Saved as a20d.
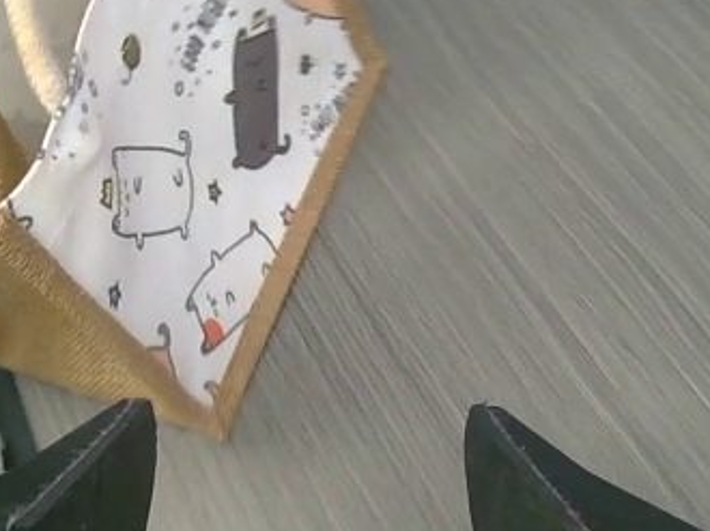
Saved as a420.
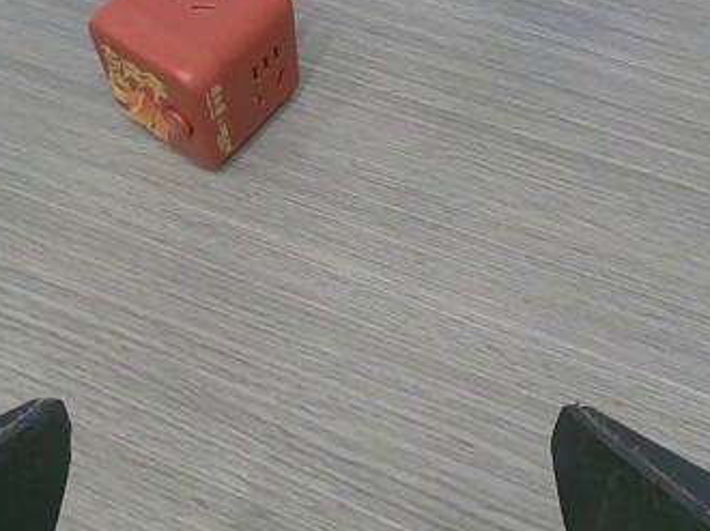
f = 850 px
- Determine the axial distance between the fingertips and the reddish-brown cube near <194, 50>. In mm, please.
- 183 millimetres ahead.
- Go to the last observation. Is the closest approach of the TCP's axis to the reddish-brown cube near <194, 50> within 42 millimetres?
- no
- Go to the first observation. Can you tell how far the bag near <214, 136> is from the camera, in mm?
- 348 millimetres, roughly.
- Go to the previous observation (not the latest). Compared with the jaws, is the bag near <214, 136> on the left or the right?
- For the bag near <214, 136>, it's left.
